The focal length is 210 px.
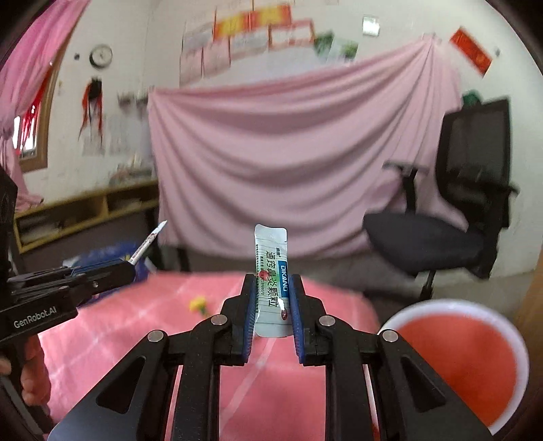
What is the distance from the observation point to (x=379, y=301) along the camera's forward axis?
3.091 feet

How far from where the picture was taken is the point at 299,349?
0.226ft

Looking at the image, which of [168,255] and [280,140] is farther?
[168,255]

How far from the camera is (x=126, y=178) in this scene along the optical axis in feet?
3.290

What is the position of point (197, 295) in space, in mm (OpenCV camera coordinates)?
(-132, 126, 347)

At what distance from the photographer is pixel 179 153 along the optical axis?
3.683 ft

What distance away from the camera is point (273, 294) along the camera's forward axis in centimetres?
11.2

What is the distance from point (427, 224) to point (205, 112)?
122.8 centimetres

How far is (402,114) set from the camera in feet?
2.556

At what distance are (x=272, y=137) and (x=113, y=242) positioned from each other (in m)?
1.231

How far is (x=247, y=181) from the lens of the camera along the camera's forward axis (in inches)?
42.63

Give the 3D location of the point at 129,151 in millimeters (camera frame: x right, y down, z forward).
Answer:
(-1036, -555, 1218)

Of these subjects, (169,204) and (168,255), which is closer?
(169,204)

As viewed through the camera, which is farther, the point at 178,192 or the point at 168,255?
the point at 168,255

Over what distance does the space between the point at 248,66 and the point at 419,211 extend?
123.7 cm

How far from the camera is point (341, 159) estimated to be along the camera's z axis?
3.041ft

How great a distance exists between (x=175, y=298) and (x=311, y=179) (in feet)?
2.761
